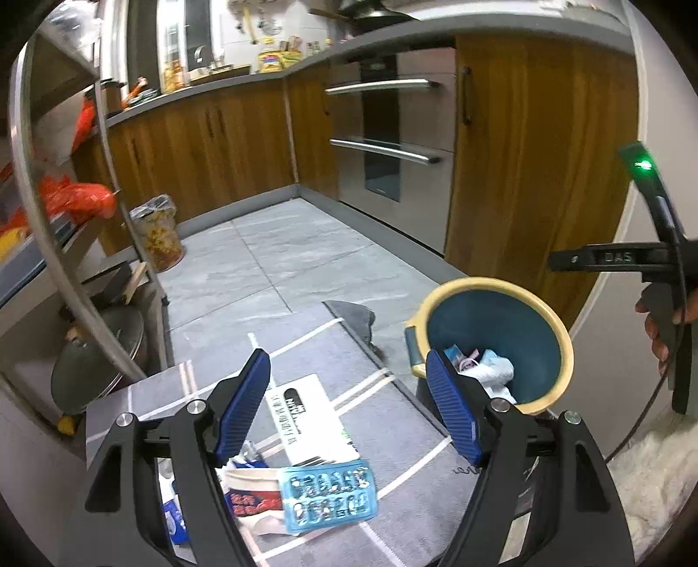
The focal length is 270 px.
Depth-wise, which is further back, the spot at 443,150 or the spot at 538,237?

spot at 443,150

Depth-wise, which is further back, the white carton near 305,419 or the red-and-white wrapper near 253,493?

white carton

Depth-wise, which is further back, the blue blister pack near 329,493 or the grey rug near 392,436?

grey rug

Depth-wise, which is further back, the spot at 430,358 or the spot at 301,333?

spot at 301,333

